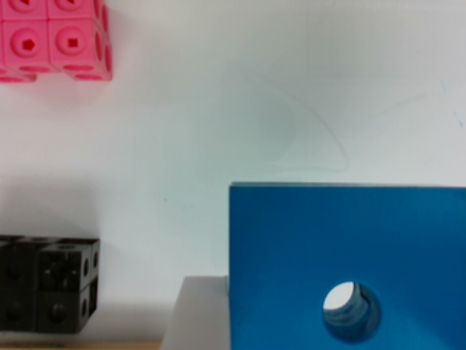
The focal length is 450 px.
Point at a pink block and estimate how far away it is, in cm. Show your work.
Pixel: (25, 38)
Edge pixels: (27, 22), (30, 72)
Apparent span = √((30 − 27)² + (72 − 22)²) = 50 px
True span ≈ 2.2 cm
Depth = focal length × true span / apparent span = 450 × 2.2 / 50 = 19.8 cm
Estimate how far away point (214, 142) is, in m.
0.245
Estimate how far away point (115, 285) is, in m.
0.243
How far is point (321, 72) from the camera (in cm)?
24.9
